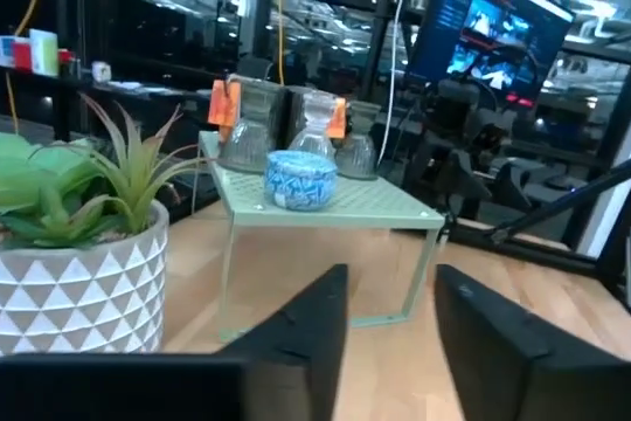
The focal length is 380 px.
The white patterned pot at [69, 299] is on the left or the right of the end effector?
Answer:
left
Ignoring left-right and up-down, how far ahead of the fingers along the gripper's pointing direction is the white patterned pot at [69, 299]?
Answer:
10 centimeters
